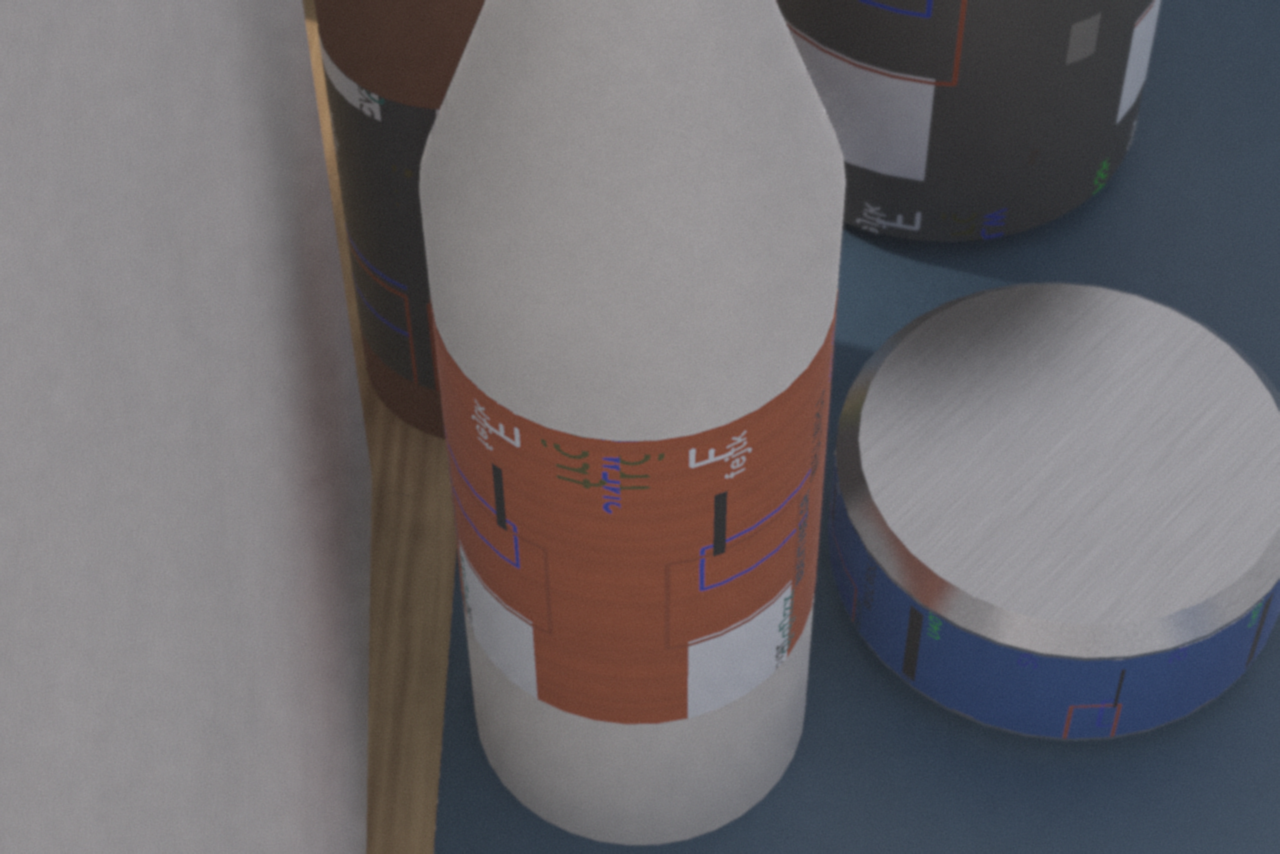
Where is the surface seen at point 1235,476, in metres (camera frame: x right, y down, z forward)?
(0.105, 0.009, 0.464)

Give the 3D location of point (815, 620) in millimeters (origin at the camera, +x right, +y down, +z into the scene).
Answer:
(33, 36, 488)

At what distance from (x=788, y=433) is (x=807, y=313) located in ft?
0.079

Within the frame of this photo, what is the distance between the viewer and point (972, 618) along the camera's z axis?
1.474 ft

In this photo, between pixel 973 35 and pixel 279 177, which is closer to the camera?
pixel 279 177

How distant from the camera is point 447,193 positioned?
14.06 inches

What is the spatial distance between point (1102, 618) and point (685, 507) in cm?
9.8

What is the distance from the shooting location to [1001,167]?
523 mm

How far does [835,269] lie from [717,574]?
0.178ft

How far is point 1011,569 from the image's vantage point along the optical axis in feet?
1.484

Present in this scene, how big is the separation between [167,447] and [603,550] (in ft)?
0.467

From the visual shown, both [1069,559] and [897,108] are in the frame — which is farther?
[897,108]

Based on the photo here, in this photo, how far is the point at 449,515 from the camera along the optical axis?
0.503 m

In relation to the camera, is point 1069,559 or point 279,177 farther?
point 1069,559

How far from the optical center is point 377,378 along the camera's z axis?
51.6 cm

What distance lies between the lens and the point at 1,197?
7.27 inches

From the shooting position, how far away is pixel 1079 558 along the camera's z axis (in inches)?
17.86
